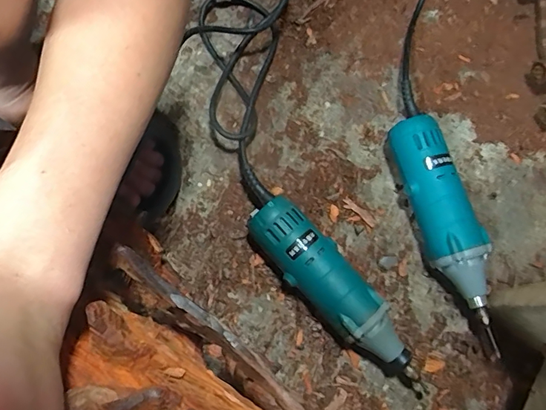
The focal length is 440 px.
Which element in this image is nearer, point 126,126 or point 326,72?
point 126,126

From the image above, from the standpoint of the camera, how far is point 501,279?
449mm

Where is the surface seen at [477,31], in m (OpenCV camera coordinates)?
(0.238, -0.202, 0.510)

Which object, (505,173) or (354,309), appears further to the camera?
(505,173)

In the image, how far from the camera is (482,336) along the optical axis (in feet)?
1.429

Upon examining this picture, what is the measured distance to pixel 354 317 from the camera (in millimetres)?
395

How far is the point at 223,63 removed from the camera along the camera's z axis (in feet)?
1.666

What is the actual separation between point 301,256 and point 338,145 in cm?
14.4

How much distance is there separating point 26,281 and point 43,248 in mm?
15

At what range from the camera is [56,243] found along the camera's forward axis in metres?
0.190

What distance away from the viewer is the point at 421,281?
0.452m

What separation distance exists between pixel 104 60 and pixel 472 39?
441 millimetres

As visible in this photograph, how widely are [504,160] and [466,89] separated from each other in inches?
3.52

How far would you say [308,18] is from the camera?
1.697ft

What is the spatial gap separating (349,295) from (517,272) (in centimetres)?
18.9

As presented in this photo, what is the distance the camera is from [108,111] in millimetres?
217

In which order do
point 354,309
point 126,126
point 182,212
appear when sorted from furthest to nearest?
point 182,212 → point 354,309 → point 126,126

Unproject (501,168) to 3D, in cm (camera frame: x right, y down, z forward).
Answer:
(24.9, -4.0, 47.7)

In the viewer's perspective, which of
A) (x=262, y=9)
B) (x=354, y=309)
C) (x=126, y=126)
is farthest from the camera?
(x=262, y=9)

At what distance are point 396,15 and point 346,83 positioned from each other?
4.25 inches

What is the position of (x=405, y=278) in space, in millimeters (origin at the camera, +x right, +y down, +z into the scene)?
(137, 76, 453)

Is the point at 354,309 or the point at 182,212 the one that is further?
the point at 182,212

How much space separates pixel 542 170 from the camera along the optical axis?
1.559 ft
